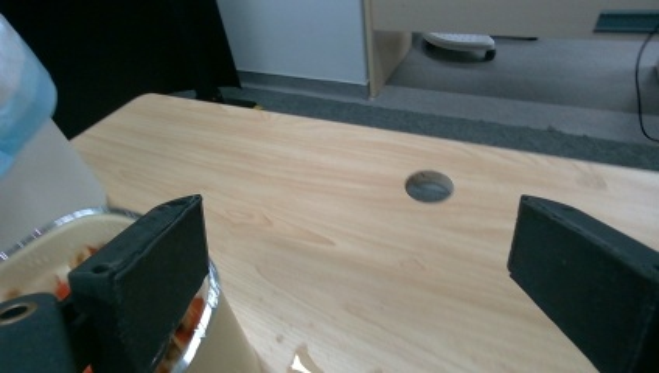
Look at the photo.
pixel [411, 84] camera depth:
168.1 centimeters.
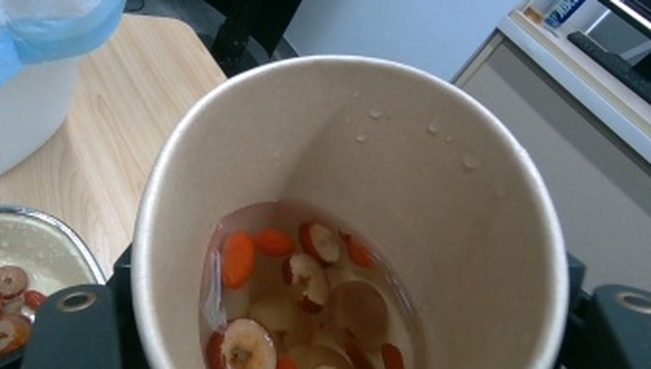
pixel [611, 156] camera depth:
120.6 centimeters.
